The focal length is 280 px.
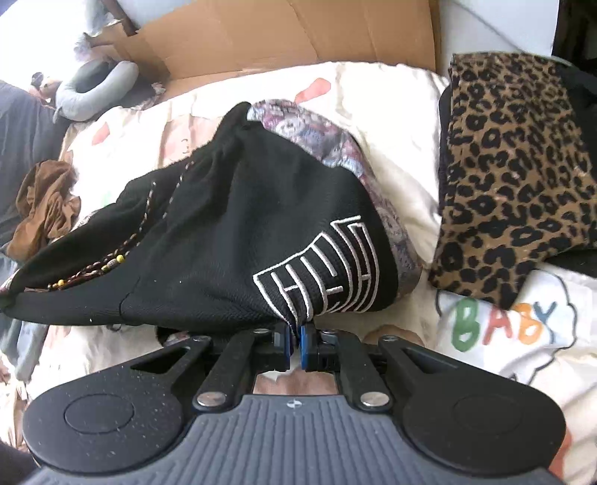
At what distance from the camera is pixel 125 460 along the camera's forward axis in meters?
0.03

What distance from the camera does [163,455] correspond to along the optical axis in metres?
0.04

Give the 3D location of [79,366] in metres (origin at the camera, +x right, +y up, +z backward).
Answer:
(-0.370, -0.190, -0.338)

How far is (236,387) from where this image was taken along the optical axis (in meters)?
0.06

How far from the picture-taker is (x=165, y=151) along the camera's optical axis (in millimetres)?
458

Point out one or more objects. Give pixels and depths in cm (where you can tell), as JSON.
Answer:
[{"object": "black garment", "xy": [231, 239]}, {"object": "cream bear-print bedspread", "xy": [396, 123], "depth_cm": 32.2}, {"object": "grey neck pillow", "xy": [93, 93], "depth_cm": 51.9}]

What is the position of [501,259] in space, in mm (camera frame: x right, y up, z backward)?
(187, -4, -204)

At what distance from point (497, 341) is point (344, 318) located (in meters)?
0.15

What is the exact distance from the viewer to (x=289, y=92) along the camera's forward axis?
41.7 cm

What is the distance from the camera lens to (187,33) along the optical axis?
476 millimetres

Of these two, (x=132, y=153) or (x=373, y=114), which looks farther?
(x=132, y=153)

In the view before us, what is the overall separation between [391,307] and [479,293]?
0.08 meters

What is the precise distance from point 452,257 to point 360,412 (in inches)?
8.45

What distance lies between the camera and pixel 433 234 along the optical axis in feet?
0.83

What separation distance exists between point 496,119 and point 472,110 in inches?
1.09

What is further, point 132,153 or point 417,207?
point 132,153

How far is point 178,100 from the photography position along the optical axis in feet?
1.73

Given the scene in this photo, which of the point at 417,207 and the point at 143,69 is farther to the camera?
the point at 143,69
